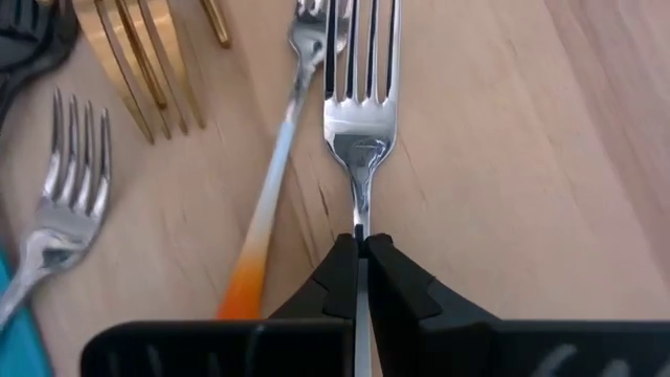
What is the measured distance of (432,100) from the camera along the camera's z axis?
0.117 m

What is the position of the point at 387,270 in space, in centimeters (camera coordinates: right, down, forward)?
(1.3, 1.9, 8.1)

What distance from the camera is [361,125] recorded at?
0.375 ft

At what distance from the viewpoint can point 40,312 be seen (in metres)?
0.105

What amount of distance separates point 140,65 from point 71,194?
0.154 feet

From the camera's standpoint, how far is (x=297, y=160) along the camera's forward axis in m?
0.114

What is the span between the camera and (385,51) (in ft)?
0.391

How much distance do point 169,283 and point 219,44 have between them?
82mm

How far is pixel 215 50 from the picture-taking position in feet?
0.386

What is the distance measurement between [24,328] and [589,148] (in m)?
0.192

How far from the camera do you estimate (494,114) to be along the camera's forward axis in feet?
0.385

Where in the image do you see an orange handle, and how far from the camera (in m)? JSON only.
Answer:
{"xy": [257, 246], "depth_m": 0.108}

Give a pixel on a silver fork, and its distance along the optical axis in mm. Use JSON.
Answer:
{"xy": [360, 115], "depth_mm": 115}

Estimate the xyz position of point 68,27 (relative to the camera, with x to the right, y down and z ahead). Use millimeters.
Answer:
(-91, -56, 116)

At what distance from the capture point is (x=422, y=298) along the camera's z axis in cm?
6.6

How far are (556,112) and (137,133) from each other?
144mm
